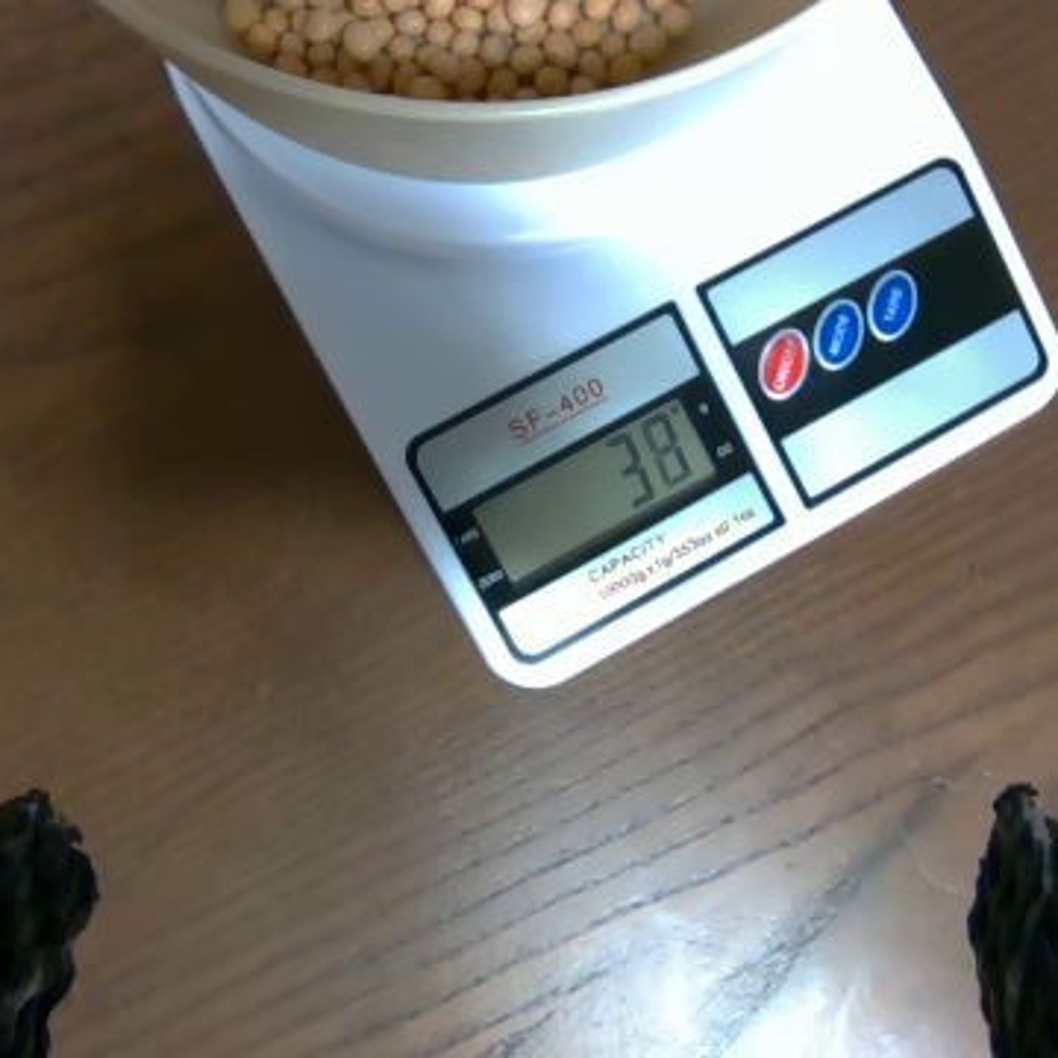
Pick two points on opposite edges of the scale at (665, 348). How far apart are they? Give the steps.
Actual span ≈ 15.2 cm
Edge pixels: (340, 392), (926, 73)
Span in the image = √((926 − 340)² + (392 − 73)²) = 667 px
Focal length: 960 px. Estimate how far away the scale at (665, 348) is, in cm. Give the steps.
Depth = focal length × actual span / span in the image = 960 × 15.2 / 667 = 21.9 cm
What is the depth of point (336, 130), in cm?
13.9
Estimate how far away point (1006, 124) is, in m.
0.234
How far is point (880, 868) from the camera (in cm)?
22.2
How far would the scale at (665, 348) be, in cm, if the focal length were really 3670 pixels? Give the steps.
Depth = focal length × actual span / span in the image = 3670 × 15.2 / 667 = 83.6 cm
